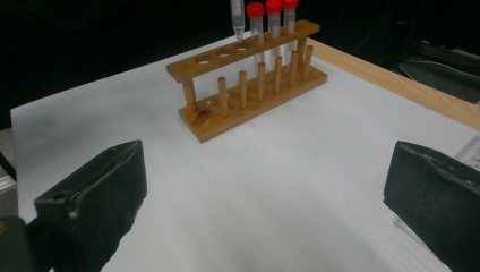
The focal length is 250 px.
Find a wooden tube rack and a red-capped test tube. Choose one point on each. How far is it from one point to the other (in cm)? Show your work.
Wooden tube rack: at (211, 116), depth: about 33.8 cm
Red-capped test tube: at (255, 11), depth: about 30.8 cm
Gap across the image: about 14.2 cm
Depth gap = 33.8 - 30.8 = 3.0 cm
Total distance = sqrt(gap across the image^2 + depth gap^2) = sqrt(14.2^2 + 3.0^2) = 14.5 cm
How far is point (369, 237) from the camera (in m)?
0.225
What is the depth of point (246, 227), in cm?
23.8
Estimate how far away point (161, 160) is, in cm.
30.4
